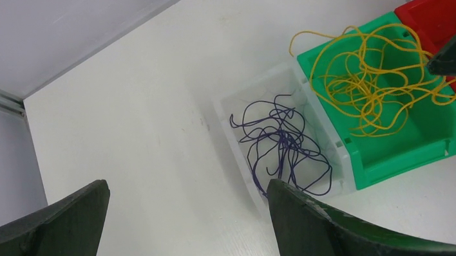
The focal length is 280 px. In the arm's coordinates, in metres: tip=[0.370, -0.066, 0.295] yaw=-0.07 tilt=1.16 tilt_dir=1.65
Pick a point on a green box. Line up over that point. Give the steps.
Green box: pixel (406, 152)
Spot straight below the gripper: (251, 207)
Error right in the image ~ 0.189 m
Error up in the image ~ 0.058 m
Image right, in the arm's axes = (cos(yaw), sin(yaw)) = (cos(-0.07), sin(-0.07)) = (0.998, -0.070)
Image up, in the arm's axes = (-sin(yaw), cos(yaw)) = (0.070, 0.998)
Move = error right * image right + error up * image up = 0.189 * (0.998, -0.070) + 0.058 * (0.070, 0.998) = (0.193, 0.045) m
Target = tip + move = (0.370, -0.066) + (0.193, 0.045) = (0.563, -0.021) m
Distance to move = sqrt(0.193**2 + 0.045**2) = 0.198 m
Lined up before moving (within 0.02 m)? 0.198 >= 0.02, so no
